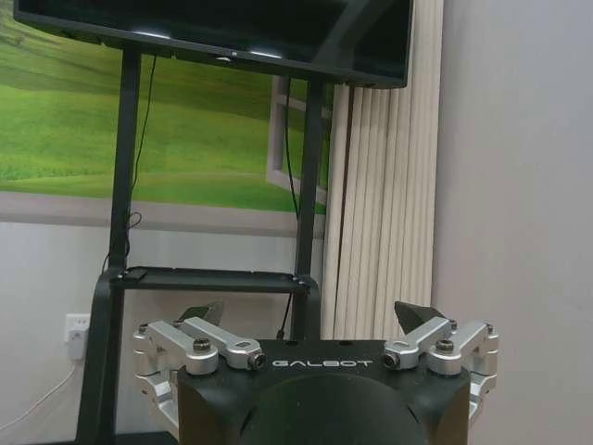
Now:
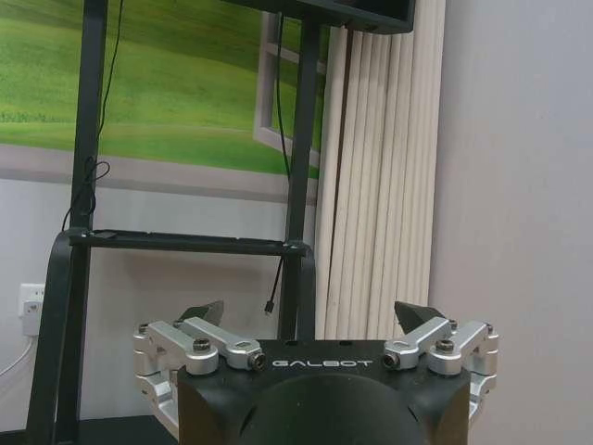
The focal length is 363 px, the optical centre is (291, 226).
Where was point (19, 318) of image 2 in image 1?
[65, 344]
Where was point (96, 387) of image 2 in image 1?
[129, 404]
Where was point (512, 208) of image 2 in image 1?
[502, 246]
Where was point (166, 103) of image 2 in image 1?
[189, 153]
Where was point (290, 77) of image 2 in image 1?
[298, 124]
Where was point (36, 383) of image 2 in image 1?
[83, 404]
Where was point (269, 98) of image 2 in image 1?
[280, 144]
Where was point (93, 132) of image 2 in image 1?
[127, 186]
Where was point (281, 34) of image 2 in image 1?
[290, 86]
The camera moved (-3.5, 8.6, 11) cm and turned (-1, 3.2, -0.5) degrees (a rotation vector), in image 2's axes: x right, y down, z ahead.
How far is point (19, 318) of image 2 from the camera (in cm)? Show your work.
In image 1: (65, 344)
Lens distortion: small
With the camera's turn undone = (65, 344) rotated by (1, -3.2, 0.5) degrees = (36, 339)
Disparity in y = 339 - 318 = 21 px
Pixels from centre = 339 - 226 = 113 px
Depth = (focal length * move down - pixels from centre * move ahead) / disparity = (363 * 8.6 - 113 * 11) / 21 = (3121.8 - 1243) / 21 = 1878.8 / 21 = 89.5 cm
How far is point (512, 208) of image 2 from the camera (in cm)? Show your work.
In image 1: (502, 246)
Lens distortion: small
With the camera's turn undone = (502, 246) rotated by (1, -3.2, 0.5) degrees = (475, 241)
Disparity in x = 475 - 512 = -37 px
Pixels from centre = 475 - 291 = 184 px
Depth = (focal length * move right - pixels from centre * move ahead) / disparity = (363 * (-3.5) - 184 * 11) / (-37) = (-1270.5 - 2024) / (-37) = -3294.5 / (-37) = 89.0 cm
